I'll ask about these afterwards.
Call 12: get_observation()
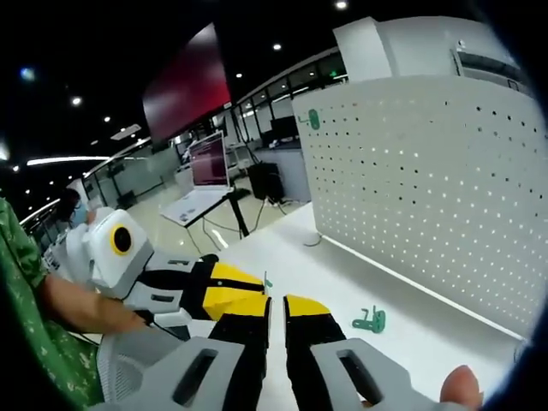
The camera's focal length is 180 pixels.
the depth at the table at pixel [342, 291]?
1 foot
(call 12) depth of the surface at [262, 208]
9 feet
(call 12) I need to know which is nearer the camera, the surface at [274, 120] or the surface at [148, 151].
the surface at [274, 120]
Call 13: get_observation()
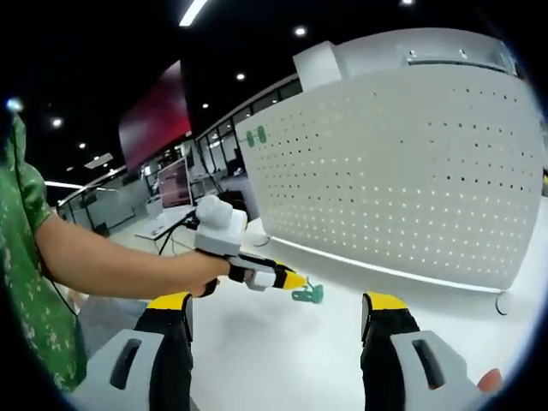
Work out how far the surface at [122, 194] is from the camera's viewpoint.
14 feet
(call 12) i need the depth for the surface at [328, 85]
10 feet
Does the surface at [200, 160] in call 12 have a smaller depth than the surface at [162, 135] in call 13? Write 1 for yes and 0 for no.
0
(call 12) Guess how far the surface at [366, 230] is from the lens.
1 foot
